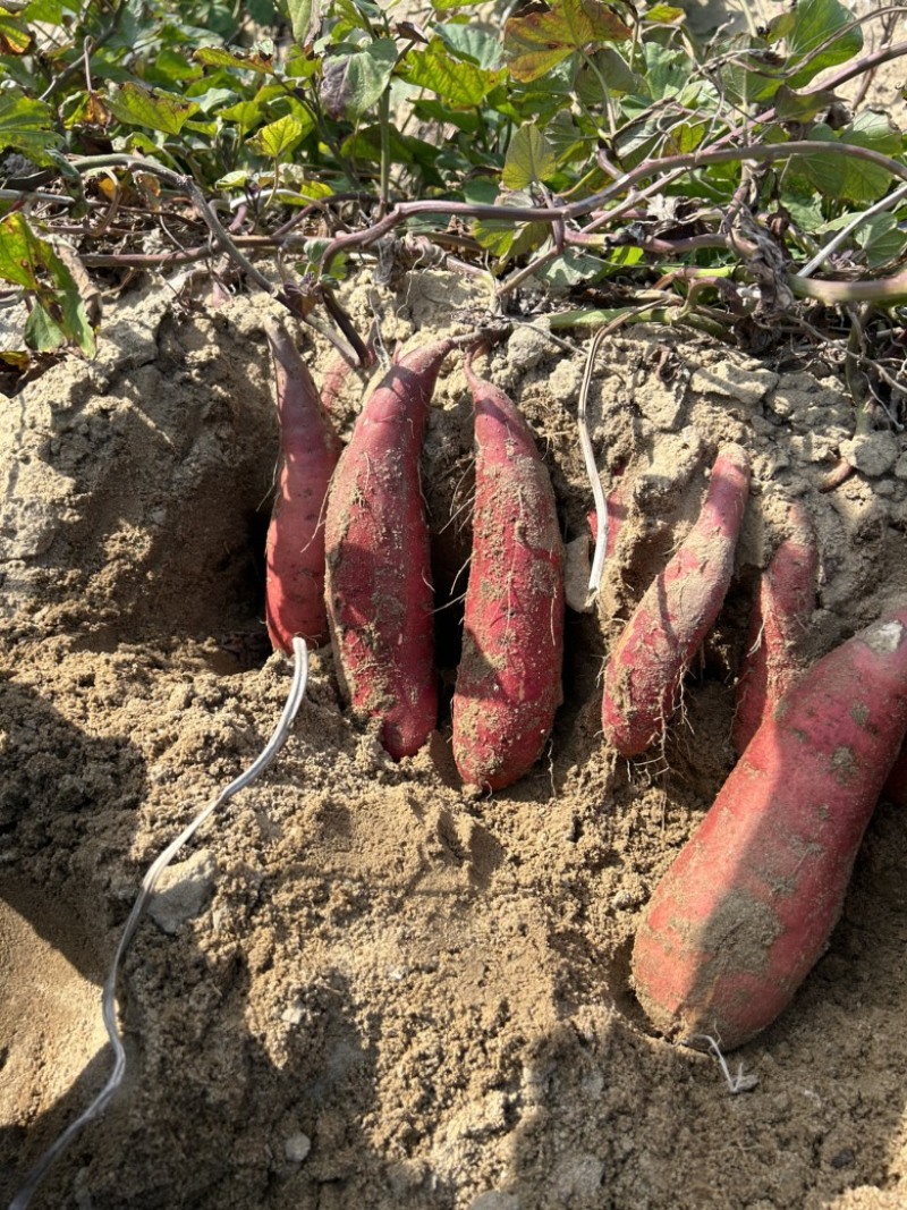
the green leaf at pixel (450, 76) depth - 85 cm
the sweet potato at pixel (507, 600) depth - 78 cm
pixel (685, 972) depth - 70 cm
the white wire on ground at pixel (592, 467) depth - 75 cm
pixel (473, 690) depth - 78 cm
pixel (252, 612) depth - 90 cm
